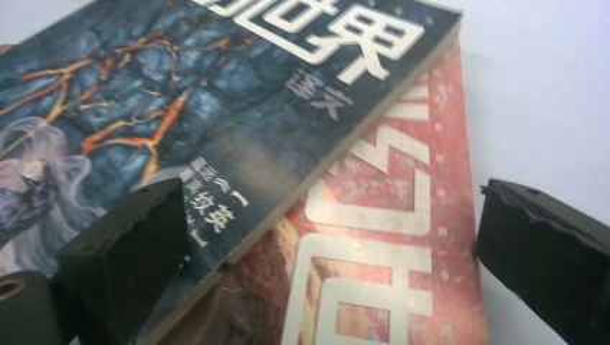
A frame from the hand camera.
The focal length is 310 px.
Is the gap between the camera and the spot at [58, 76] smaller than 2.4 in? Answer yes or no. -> No.
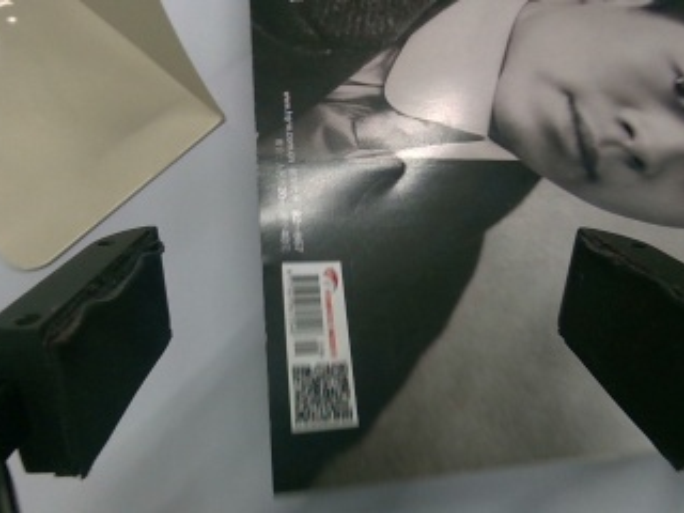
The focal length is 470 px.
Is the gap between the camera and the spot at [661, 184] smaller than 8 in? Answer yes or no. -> Yes.
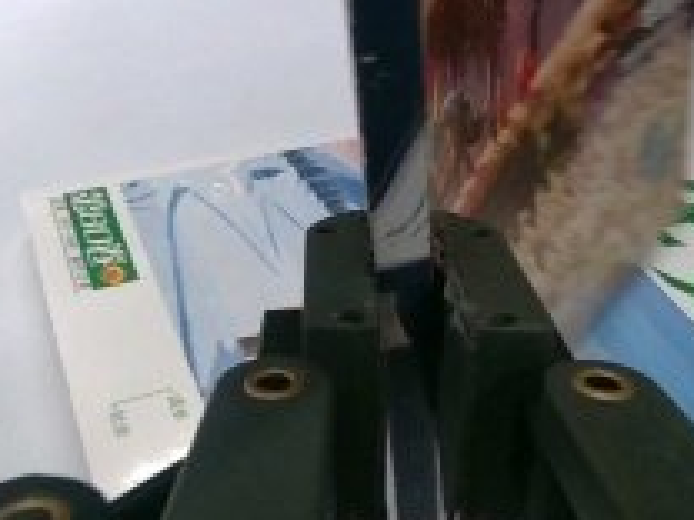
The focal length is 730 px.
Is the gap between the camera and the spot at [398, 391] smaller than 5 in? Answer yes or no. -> Yes.
